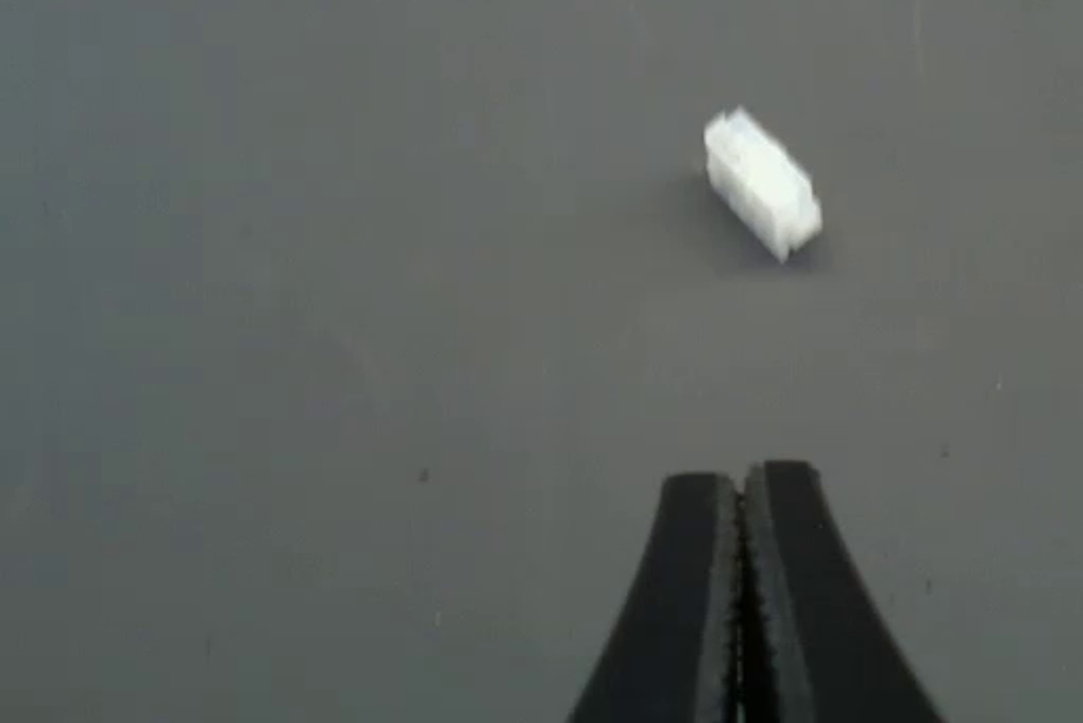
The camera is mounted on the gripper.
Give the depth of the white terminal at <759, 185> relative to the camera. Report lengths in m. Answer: About 0.261 m
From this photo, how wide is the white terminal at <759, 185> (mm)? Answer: About 17 mm
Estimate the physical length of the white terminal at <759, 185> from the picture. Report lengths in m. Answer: About 0.034 m
